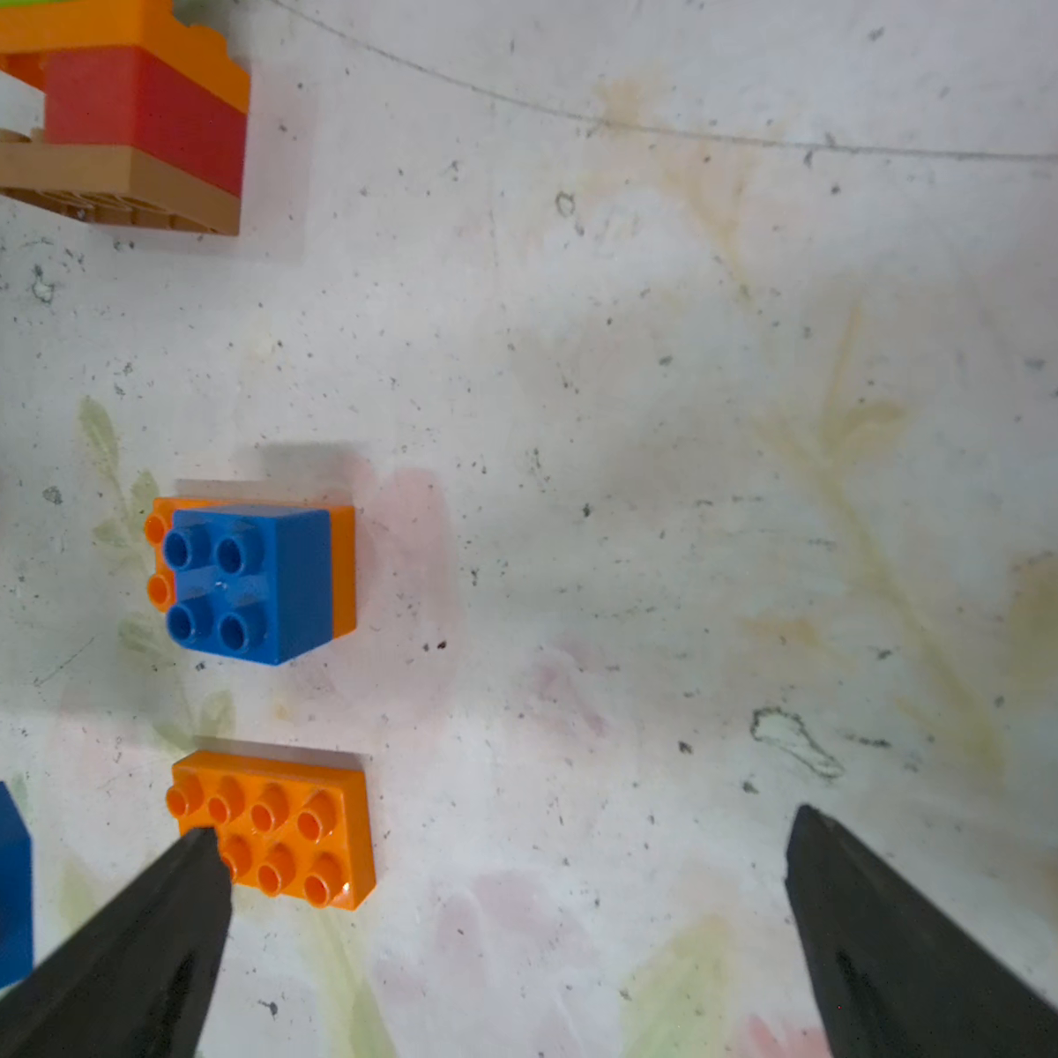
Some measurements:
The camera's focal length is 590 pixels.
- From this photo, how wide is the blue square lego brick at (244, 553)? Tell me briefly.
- Maybe 37 mm.
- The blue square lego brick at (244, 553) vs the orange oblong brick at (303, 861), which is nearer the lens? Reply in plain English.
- The blue square lego brick, by the look of it.
